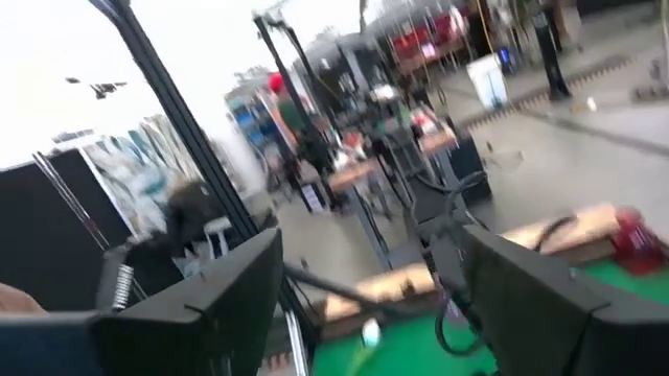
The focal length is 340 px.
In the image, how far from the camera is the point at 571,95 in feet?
12.62

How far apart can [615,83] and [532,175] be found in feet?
6.44

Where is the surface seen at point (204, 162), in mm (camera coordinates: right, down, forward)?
(-261, -47, 690)

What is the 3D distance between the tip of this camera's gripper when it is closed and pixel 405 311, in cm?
70.6

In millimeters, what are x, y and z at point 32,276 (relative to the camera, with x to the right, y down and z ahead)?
(-1798, 545, 2021)

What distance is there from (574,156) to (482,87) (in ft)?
7.14

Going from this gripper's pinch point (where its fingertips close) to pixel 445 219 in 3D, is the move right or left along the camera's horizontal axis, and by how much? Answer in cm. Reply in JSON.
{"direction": "right", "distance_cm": 13.4}

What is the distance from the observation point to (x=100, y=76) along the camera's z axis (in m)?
2.91

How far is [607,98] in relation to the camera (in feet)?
11.04

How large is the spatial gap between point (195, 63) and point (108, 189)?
217.5cm

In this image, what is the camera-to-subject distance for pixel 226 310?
0.07 meters

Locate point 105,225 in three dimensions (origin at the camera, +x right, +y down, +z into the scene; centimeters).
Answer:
(-163.3, 28.4, 241.9)

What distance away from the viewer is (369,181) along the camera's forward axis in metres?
2.03

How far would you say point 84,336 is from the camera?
0.04 metres

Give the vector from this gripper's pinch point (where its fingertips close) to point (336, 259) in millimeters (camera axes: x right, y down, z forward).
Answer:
(14, 607, 2769)

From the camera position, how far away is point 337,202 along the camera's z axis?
7.384ft

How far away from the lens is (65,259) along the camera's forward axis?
2.18 metres

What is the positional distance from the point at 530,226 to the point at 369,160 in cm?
114.1

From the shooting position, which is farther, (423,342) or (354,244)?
(354,244)

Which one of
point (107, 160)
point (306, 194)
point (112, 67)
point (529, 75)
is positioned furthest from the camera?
point (529, 75)

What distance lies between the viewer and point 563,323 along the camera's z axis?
63 millimetres

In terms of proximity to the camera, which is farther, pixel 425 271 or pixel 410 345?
pixel 425 271

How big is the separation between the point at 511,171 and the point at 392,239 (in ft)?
4.47

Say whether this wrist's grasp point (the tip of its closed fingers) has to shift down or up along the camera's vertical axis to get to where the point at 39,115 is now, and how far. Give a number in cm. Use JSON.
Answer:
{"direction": "up", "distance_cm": 53.4}

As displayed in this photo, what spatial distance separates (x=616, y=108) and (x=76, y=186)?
4511 mm

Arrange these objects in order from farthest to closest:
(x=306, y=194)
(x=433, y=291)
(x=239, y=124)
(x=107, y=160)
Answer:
(x=239, y=124) > (x=107, y=160) > (x=306, y=194) > (x=433, y=291)

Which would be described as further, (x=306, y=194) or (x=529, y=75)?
(x=529, y=75)
